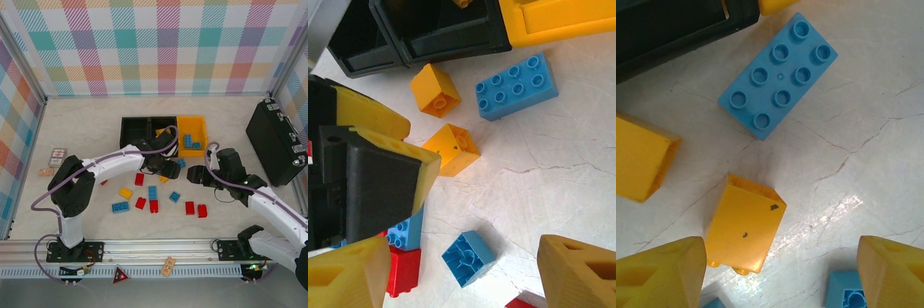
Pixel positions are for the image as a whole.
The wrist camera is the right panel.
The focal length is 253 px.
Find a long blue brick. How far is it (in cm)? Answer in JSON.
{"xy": [778, 76], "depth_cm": 13.1}
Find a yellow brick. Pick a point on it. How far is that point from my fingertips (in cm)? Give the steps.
Where the fingertips would meet: pixel (781, 250), depth ≈ 9.3 cm
Yellow brick: pixel (745, 224), depth ≈ 12.3 cm
Forward = object depth - fingertip depth = 12.3 - 9.3 = 3.0 cm
Right of the fingertips ≈ -1.7 cm
Down from the fingertips ≈ -0.1 cm
Straight-line distance = sqrt(forward^2 + right^2 + down^2) = sqrt(3.0^2 + (-1.7)^2 + (-0.1)^2) = 3.4 cm
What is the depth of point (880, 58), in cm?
16.4
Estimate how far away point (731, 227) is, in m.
0.121
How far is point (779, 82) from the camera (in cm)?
13.1
